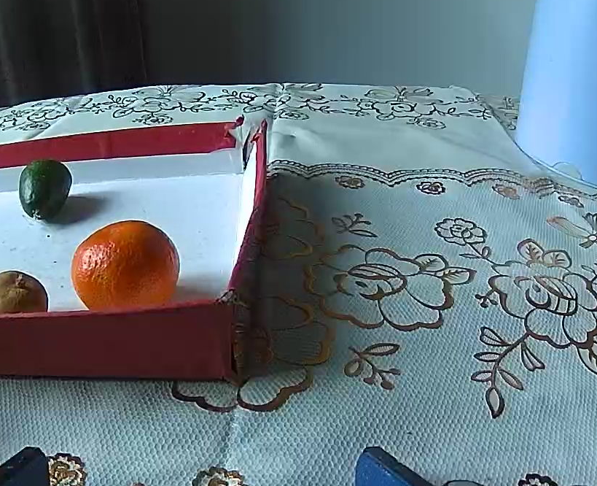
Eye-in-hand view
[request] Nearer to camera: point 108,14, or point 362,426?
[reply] point 362,426
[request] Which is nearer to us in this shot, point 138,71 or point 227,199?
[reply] point 227,199
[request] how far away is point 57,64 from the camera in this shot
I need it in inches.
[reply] 42.1
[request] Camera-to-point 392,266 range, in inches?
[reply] 10.1
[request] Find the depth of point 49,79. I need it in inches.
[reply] 41.7
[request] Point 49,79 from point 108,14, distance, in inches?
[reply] 9.1
